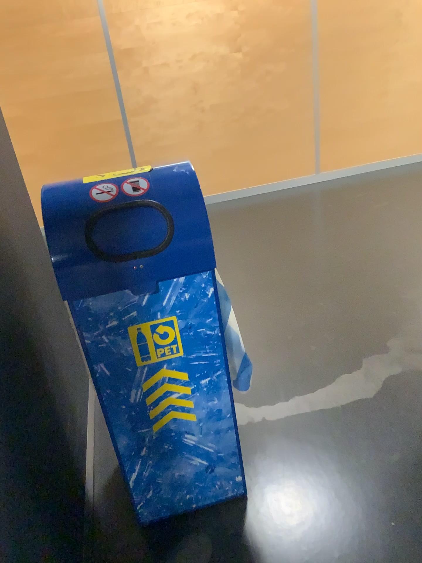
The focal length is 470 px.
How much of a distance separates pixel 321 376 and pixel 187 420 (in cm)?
85

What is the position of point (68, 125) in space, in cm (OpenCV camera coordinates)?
(-112, -119, 371)

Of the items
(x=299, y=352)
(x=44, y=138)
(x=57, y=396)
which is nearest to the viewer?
(x=57, y=396)

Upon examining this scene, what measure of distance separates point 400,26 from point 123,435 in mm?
4061

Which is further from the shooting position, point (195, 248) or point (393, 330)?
point (393, 330)

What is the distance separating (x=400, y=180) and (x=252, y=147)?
1316mm

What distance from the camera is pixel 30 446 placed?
109 centimetres

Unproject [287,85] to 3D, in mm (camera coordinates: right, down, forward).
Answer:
(654, -1590, 3924)

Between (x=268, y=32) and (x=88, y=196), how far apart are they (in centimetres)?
322

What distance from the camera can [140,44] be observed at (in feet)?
11.7

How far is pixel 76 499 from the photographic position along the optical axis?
1.37 meters

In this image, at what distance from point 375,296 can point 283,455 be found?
3.85 ft

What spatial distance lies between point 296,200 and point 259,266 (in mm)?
1252

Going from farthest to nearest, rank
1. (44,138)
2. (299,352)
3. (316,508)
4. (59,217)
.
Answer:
(44,138), (299,352), (316,508), (59,217)

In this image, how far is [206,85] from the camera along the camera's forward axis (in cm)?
380

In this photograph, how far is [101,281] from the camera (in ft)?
3.66

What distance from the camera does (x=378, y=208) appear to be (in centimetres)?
357

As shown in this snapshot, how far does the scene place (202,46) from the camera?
3.66m

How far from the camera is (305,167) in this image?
4266 millimetres

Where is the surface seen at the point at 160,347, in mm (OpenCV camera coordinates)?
(-130, 190, 1230)

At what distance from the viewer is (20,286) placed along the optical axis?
1265 millimetres

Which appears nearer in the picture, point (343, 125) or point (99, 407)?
point (99, 407)

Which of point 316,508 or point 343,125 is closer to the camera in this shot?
point 316,508
